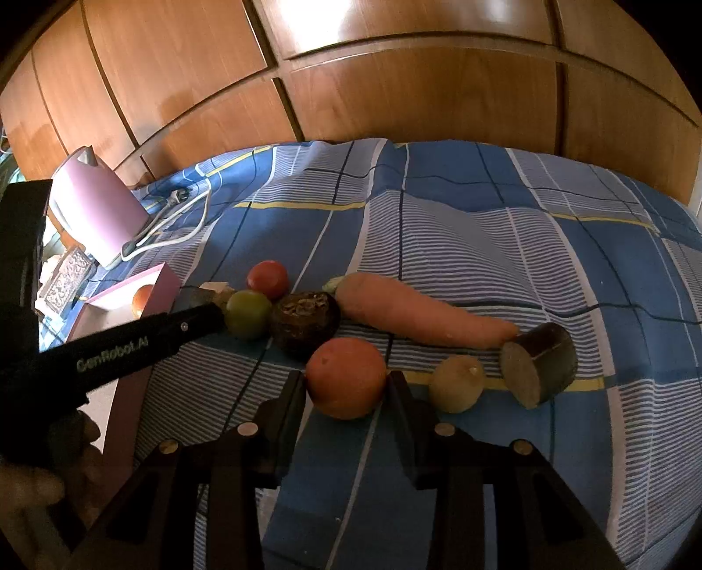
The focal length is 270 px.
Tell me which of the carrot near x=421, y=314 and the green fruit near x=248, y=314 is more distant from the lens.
the green fruit
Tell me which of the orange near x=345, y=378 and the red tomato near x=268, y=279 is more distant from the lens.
the red tomato
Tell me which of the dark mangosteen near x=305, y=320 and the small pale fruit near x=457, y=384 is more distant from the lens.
the dark mangosteen
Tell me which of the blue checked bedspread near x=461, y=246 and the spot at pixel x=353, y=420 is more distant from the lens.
the blue checked bedspread near x=461, y=246
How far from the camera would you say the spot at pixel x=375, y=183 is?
roughly 9.1 in
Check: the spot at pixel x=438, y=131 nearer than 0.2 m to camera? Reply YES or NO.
NO
